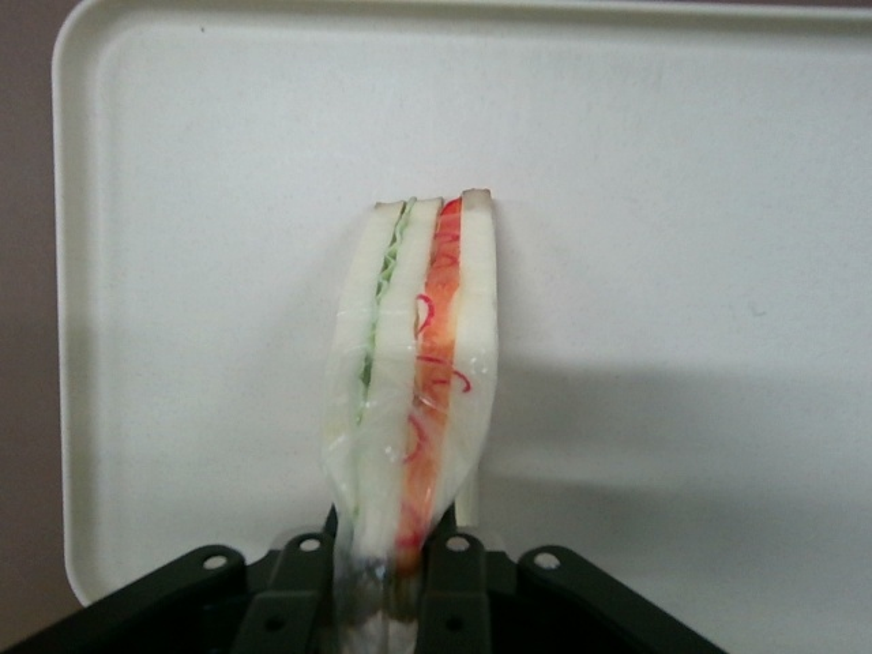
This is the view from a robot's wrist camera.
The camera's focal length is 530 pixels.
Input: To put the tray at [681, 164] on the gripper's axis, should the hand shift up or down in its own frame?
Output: Up.
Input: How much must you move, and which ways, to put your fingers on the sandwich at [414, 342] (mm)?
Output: Right by 5 mm, up by 53 mm, back by 12 mm.
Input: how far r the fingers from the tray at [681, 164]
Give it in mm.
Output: 165 mm.
